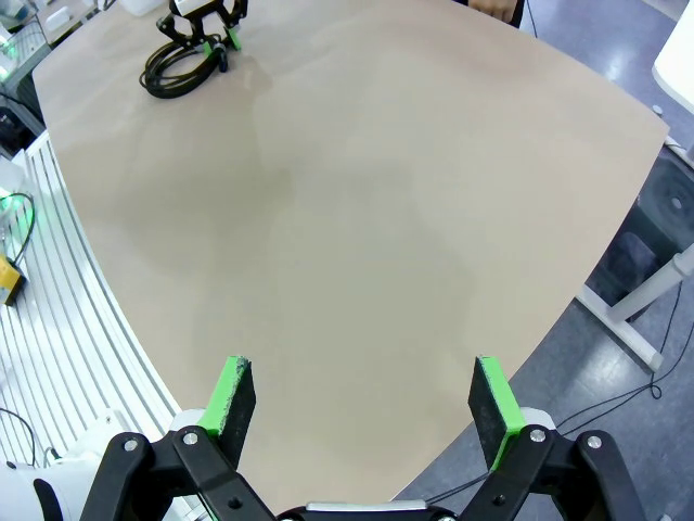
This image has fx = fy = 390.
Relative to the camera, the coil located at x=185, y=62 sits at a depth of 50.5 centimetres.
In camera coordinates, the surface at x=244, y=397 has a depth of 11.9 centimetres.
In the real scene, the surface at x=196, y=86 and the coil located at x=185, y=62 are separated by 8.6 centimetres, point to point.
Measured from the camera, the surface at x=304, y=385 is 29.6 centimetres away.
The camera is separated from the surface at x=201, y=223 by 37.4 centimetres.
